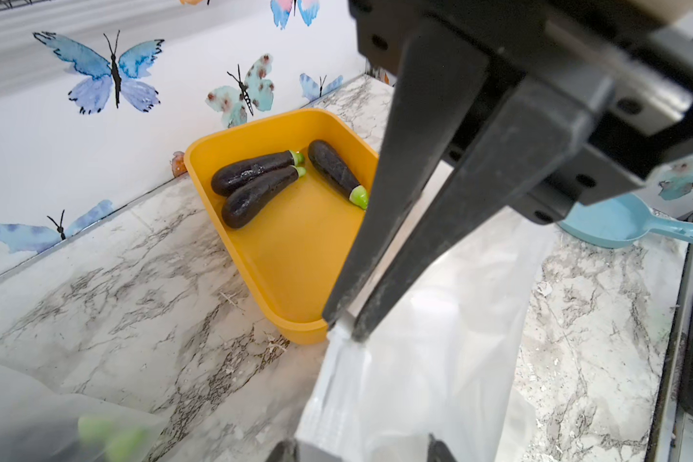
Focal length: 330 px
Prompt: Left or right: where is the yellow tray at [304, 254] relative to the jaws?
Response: Left

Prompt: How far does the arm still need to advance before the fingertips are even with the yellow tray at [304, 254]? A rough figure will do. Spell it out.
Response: Three hundred sixty-two millimetres

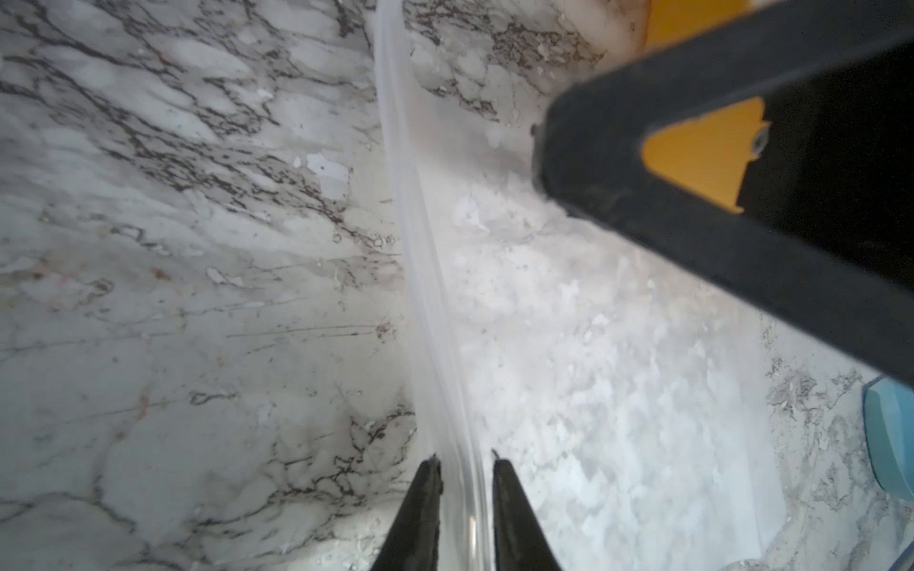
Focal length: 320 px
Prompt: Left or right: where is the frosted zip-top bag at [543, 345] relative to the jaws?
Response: Right

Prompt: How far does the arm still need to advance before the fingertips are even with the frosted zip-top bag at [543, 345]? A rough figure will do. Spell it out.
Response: Sixty-nine millimetres

